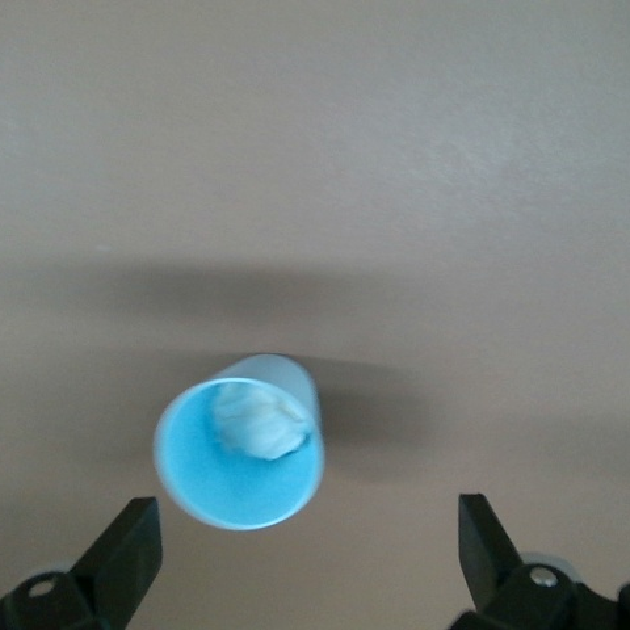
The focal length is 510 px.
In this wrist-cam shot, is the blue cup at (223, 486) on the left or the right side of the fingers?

left

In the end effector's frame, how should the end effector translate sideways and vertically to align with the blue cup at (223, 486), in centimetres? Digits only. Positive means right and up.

[-5, -4]

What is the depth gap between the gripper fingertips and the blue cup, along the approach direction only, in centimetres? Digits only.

10

